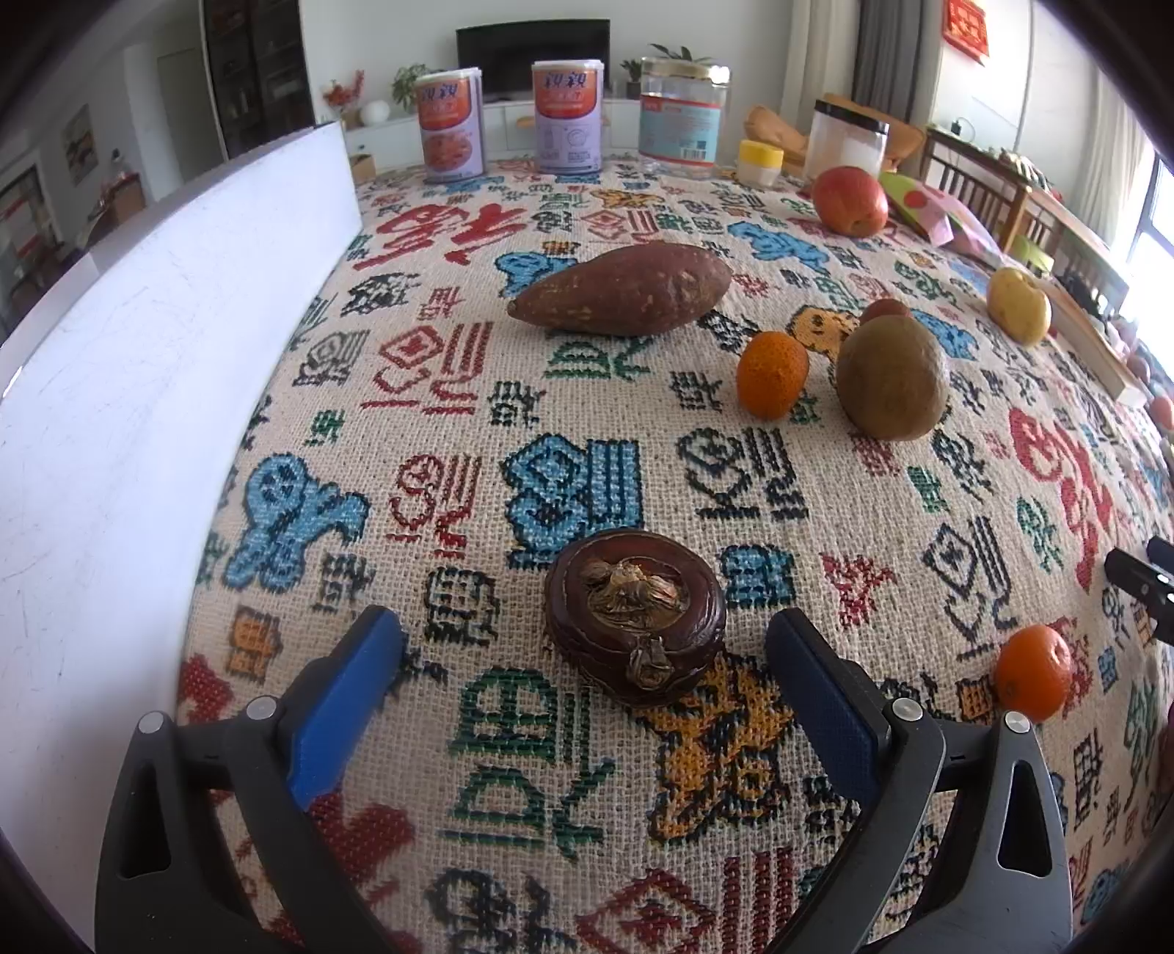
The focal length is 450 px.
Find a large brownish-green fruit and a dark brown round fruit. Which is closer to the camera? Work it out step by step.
Large brownish-green fruit: at (890, 369), depth ≈ 12.9 cm
Dark brown round fruit: at (633, 604), depth ≈ 9.6 cm
Compare the depths: 9.6 < 12.9
Answer: dark brown round fruit
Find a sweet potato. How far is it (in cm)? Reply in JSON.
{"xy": [658, 286], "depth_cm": 16.2}
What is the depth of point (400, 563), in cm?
12.5
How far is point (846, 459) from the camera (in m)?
0.149
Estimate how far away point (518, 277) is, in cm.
22.5
